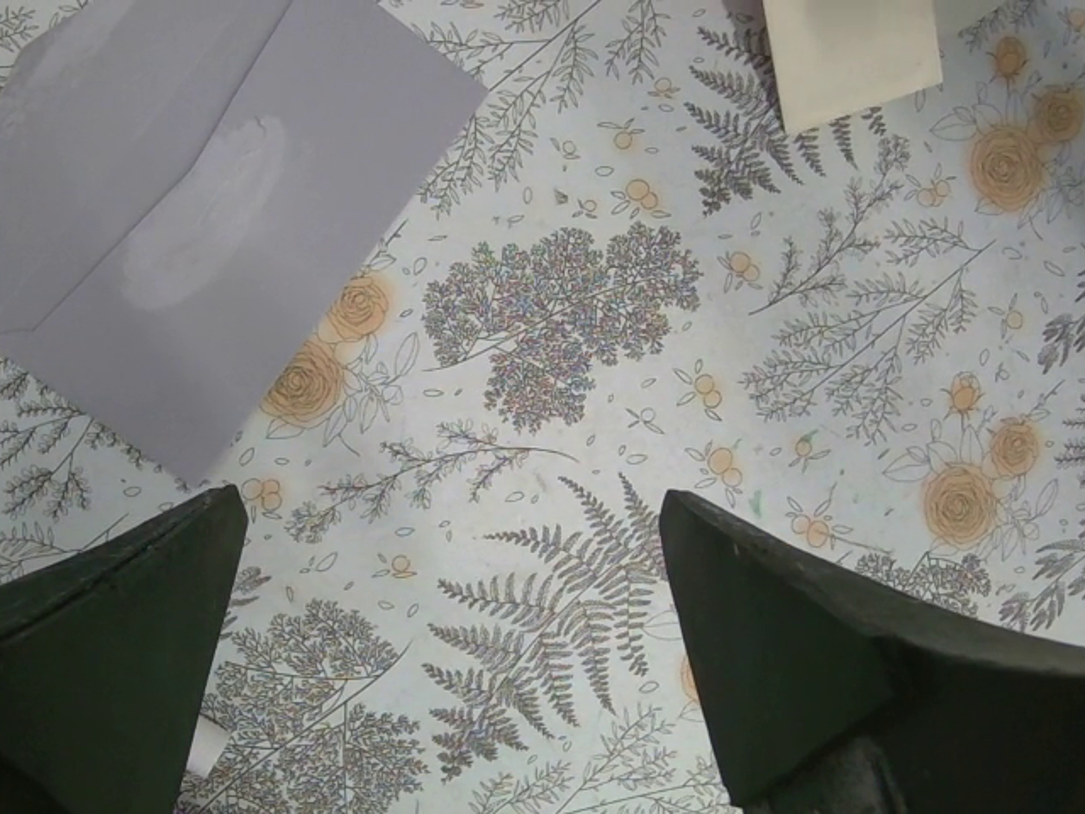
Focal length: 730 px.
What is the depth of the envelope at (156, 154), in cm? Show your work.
Actual size ≈ 16.6 cm
Endpoints: (20, 55), (339, 289)
Apparent size = √((339 − 20)² + (289 − 55)²) = 396 px
Distance = focal length × actual size ÷ apparent size = 730 × 16.6 ÷ 396 = 30.6 cm
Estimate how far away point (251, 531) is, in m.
0.315
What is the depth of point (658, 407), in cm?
33.9
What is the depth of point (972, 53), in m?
0.364
